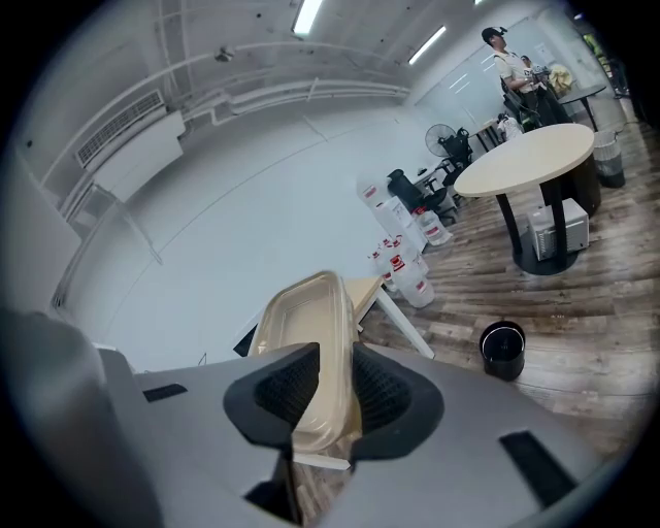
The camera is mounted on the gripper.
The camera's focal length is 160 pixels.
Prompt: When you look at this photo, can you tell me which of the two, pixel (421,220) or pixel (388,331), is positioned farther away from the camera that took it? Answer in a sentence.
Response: Of pixel (421,220) and pixel (388,331), the one farther from the camera is pixel (421,220).

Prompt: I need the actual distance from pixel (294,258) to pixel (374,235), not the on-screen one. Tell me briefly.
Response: Going straight from pixel (294,258) to pixel (374,235) covers 4.0 feet.

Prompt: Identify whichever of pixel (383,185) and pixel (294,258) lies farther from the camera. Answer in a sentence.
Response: When pixel (383,185) and pixel (294,258) are compared by camera distance, the farther is pixel (383,185).

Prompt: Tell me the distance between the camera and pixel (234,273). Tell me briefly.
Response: Along the camera's viewing axis, pixel (234,273) is 5.0 feet out.

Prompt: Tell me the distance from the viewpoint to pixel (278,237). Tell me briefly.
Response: The photo places pixel (278,237) at a depth of 5.8 feet.

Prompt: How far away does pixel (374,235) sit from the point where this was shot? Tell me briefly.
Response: The depth at pixel (374,235) is 7.4 feet.

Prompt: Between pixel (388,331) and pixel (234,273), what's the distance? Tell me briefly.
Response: Between pixel (388,331) and pixel (234,273), the distance is 5.6 feet.

